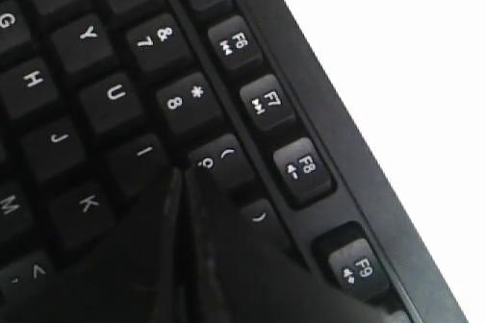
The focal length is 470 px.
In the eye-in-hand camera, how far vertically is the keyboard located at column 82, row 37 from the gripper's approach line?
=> The gripper's vertical error to the keyboard, expressed in its own frame, is 4.1 cm up.
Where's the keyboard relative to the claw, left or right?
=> With the gripper as reference, the keyboard sits to the left.
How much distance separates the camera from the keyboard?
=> From the viewpoint of this photo, the keyboard is 13.5 cm away.
